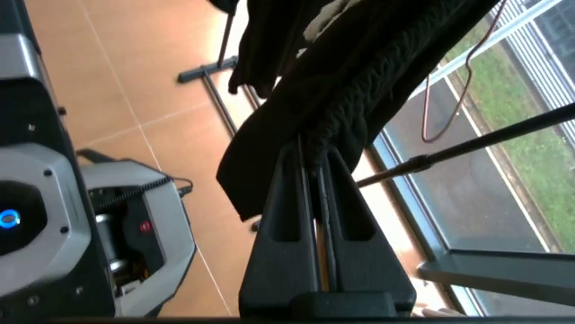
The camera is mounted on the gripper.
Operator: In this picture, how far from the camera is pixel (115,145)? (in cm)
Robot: 115.5 centimeters from the camera.
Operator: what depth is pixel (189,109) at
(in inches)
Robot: Somewhere near 49.7 inches.
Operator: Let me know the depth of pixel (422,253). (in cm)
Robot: The camera is 139.2 centimeters from pixel (422,253).
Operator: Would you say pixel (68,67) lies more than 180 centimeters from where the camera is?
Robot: No
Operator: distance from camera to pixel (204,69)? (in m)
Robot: Its depth is about 1.322 meters.
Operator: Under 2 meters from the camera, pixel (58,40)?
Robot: Yes
